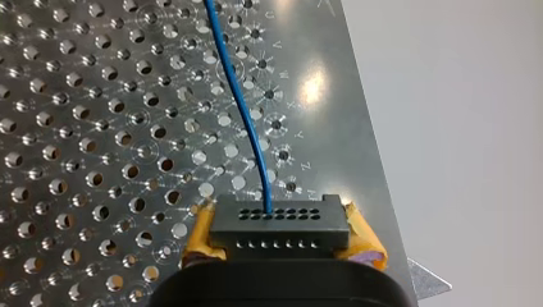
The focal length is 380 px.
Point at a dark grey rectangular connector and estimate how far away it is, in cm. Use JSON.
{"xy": [302, 232], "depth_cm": 11.5}
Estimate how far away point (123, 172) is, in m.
0.225
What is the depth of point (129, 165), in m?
0.226
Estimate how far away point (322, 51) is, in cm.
25.1
